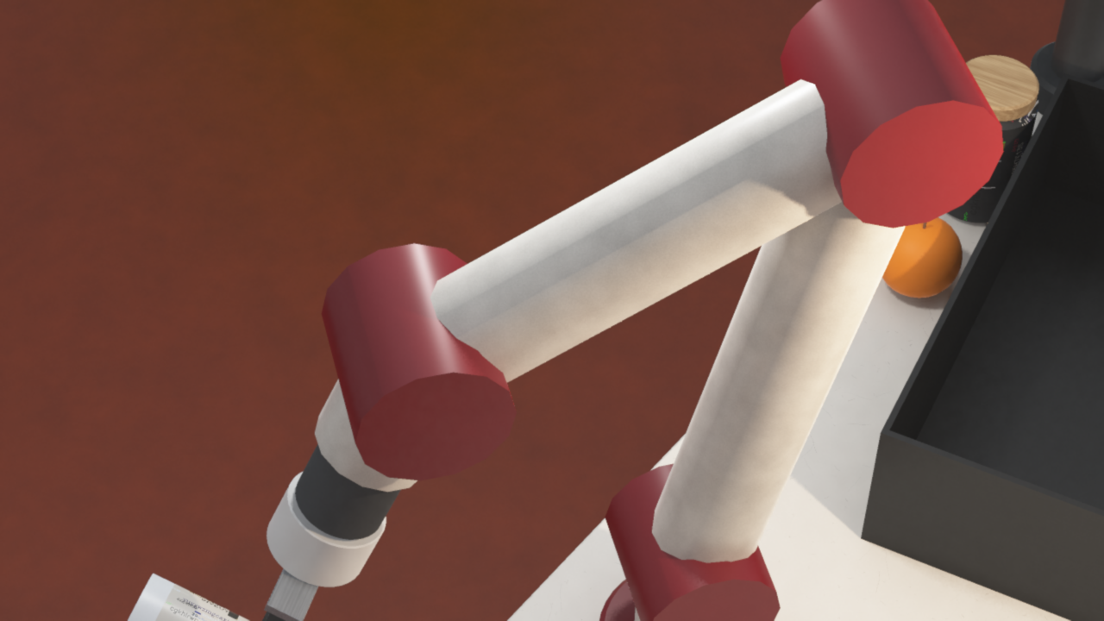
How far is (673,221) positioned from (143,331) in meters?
1.553

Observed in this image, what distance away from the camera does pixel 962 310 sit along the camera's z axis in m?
1.646

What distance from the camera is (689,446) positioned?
1.363m

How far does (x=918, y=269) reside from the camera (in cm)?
171.5

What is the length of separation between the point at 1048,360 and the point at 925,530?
0.222m

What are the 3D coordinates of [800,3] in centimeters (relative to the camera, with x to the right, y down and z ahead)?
(33.4, -41.2, 303.2)

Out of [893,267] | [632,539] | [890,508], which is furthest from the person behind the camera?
[893,267]

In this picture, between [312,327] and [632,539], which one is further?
[312,327]

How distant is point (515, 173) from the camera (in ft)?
9.218

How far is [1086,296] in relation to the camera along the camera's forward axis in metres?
1.756

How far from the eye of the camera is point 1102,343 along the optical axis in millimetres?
1723

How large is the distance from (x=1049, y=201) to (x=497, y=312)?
0.767 m

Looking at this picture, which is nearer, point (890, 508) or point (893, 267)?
point (890, 508)

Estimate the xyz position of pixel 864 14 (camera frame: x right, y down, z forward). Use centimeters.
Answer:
(16.1, -15.3, 116.5)

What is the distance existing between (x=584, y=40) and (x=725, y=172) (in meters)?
1.831

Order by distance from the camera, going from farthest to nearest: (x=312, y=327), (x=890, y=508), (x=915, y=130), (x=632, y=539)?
(x=312, y=327), (x=890, y=508), (x=632, y=539), (x=915, y=130)

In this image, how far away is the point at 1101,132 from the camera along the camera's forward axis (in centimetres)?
177.1

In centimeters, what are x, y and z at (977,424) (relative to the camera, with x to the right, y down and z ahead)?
(31.4, 8.4, 166.9)

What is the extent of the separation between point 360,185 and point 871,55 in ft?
5.554

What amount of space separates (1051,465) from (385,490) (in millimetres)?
596

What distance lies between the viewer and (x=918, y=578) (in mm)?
1580

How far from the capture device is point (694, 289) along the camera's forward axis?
268.3cm

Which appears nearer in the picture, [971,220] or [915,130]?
[915,130]
